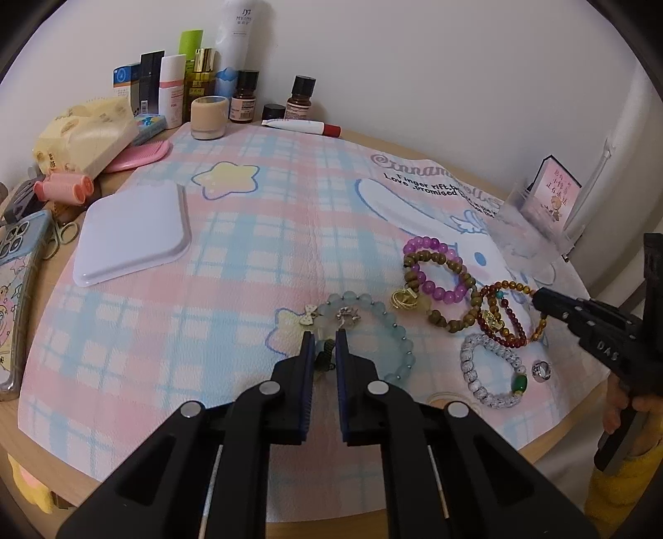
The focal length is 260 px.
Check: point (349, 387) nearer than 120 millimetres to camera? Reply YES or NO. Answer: YES
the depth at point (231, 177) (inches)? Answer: ~8.2 inches
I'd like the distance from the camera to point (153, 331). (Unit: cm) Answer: ~10.9 centimetres
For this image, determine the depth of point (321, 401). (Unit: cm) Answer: ~11.4 centimetres
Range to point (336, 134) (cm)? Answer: ~33.2 centimetres
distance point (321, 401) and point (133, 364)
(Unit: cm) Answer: ~9.8 centimetres
